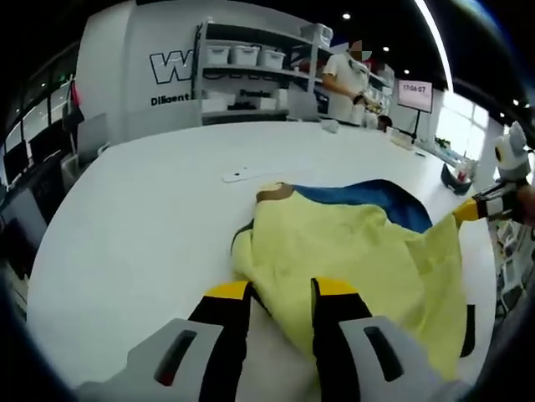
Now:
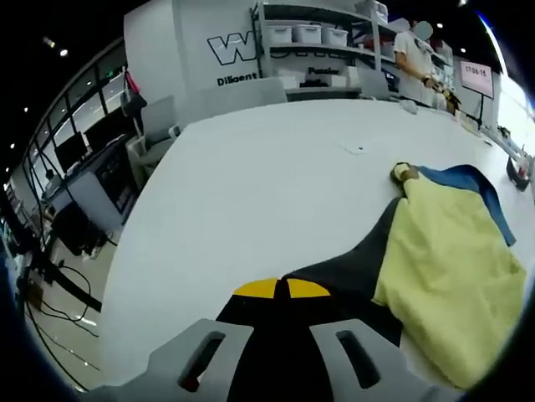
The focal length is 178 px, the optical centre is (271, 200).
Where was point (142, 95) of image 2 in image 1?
[81, 110]
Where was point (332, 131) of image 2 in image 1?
[219, 157]
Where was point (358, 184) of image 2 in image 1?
[211, 216]
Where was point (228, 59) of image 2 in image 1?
[165, 77]
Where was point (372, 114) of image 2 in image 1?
[279, 135]
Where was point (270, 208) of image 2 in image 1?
[123, 242]
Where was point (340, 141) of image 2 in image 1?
[220, 168]
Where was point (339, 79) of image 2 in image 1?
[269, 101]
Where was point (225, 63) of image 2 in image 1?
[161, 82]
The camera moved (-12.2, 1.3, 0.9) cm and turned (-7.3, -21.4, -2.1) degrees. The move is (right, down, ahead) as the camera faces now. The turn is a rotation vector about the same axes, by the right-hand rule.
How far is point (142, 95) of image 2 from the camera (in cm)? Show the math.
Same point in image 1: (81, 110)
Lens distortion: too large to triangulate
Depth ≈ 145.5 cm
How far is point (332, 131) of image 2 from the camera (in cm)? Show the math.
Same point in image 1: (219, 157)
Lens distortion: too large to triangulate
Depth ≈ 41.8 cm
